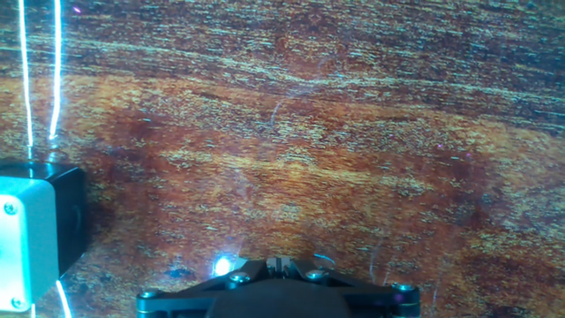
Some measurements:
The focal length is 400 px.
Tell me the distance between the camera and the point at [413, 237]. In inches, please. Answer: About 11.2 inches.
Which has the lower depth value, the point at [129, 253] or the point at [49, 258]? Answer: The point at [49, 258] is closer.
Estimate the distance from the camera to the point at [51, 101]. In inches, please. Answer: The camera is 10.7 inches from the point at [51, 101].
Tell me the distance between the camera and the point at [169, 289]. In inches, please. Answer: About 11.8 inches.
